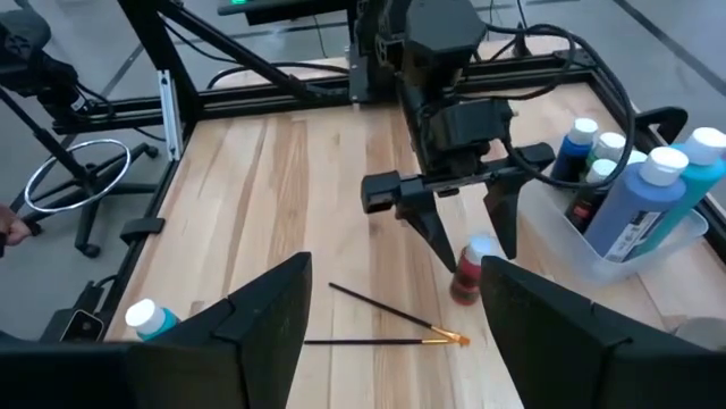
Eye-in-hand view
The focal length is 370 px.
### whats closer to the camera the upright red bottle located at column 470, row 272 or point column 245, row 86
The upright red bottle located at column 470, row 272

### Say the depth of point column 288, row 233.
50.7 cm

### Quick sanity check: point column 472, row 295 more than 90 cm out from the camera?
No

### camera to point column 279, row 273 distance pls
8.9 cm

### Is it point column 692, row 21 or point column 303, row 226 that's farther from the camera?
Point column 692, row 21

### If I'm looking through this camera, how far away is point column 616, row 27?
248.0 cm

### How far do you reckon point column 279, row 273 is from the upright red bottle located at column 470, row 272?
31.2 cm

